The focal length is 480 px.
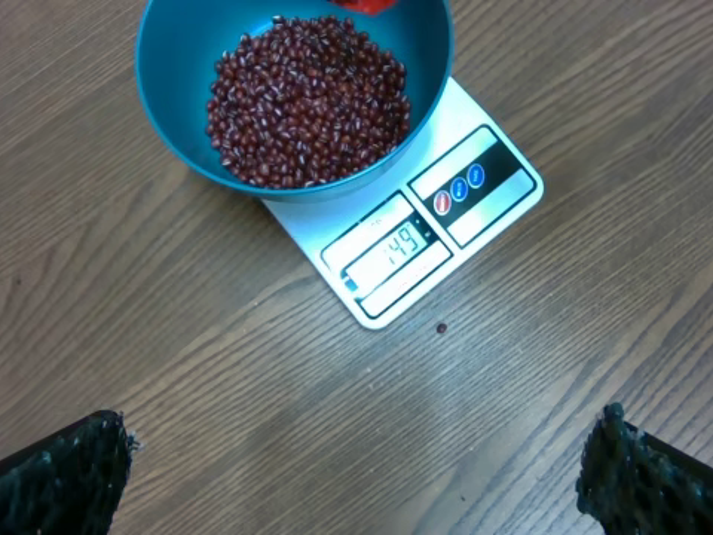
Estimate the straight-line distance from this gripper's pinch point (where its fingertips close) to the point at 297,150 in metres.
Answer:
0.216

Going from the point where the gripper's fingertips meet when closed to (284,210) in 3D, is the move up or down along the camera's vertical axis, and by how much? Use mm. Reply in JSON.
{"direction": "up", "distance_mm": 71}

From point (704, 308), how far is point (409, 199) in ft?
0.663

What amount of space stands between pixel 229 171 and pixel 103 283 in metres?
0.130

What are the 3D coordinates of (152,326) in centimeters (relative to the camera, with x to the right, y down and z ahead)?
(-13.8, 4.0, 32.8)

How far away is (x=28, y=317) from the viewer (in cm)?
33.6

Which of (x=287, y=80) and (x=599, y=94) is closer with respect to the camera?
(x=287, y=80)

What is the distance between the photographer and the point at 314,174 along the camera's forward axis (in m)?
0.278

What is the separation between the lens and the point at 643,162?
0.326 metres

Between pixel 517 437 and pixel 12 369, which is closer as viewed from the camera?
pixel 517 437

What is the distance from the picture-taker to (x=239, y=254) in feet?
1.095

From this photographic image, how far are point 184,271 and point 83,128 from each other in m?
0.141

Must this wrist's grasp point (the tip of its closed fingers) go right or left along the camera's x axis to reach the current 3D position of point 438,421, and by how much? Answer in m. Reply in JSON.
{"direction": "right", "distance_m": 0.051}

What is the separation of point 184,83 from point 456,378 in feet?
0.806

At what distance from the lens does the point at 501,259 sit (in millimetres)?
319

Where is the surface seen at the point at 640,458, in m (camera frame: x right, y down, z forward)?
(0.047, 0.031, 0.078)

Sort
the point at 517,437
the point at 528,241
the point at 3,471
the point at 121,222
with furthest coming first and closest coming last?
the point at 121,222 > the point at 528,241 > the point at 517,437 > the point at 3,471

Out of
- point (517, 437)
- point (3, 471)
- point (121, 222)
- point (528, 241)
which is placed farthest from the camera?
point (121, 222)

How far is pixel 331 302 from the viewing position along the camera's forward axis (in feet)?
1.055

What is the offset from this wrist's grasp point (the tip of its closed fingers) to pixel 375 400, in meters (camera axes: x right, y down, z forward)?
(0.011, 0.050, 0.211)

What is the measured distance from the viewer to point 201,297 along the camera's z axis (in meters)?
0.329

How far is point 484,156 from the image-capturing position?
1.032 feet

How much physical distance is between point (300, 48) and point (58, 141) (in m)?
0.202

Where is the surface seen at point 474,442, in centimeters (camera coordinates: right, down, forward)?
(7.3, 10.8, 29.7)

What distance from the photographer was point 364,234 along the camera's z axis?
0.310 meters

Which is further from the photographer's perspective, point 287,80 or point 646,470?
point 287,80

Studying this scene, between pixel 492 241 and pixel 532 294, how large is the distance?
0.143 ft
